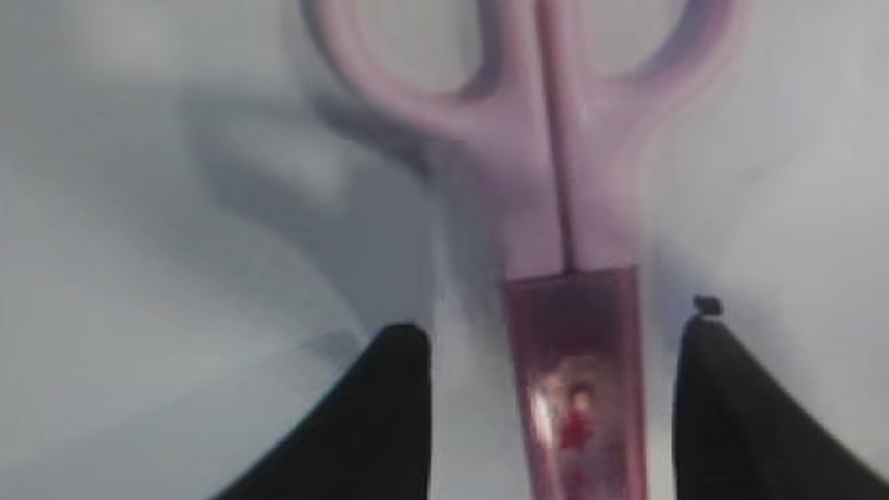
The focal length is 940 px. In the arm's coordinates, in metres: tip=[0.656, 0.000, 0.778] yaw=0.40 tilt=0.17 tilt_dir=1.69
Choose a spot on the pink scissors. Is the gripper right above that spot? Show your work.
Pink scissors: pixel (537, 95)
Going straight down, the gripper lands at: (554, 378)
Offset right in the image ≈ -0.001 m
Offset up in the image ≈ 0.038 m
Image right, in the arm's axes = (cos(yaw), sin(yaw)) = (cos(0.40), sin(0.40)) = (0.921, 0.389)
Image up, in the arm's axes = (-sin(yaw), cos(yaw)) = (-0.389, 0.921)
Move = offset right · image right + offset up · image up = -0.001 · (0.921, 0.389) + 0.038 · (-0.389, 0.921) = (-0.016, 0.035) m
New position = tip + move = (0.656, 0.000) + (-0.016, 0.035) = (0.640, 0.035) m
Distance to move = √((-0.016)² + 0.035²) = 0.038 m
Lined up (within 0.02 m)? 0.038 ≥ 0.02, so no
